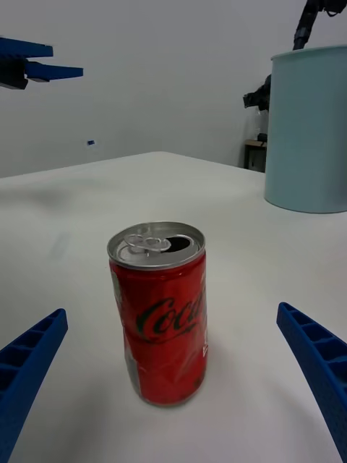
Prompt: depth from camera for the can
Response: about 5.5 inches

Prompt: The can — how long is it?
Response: about 4.4 inches

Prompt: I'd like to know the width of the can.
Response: about 2.0 inches

